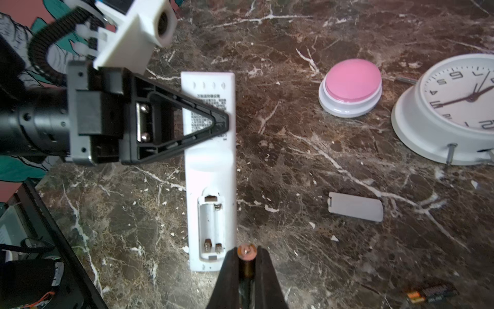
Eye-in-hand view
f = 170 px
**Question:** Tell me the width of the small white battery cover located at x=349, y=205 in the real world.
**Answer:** The width across the small white battery cover located at x=349, y=205 works out to 1.0 inches.

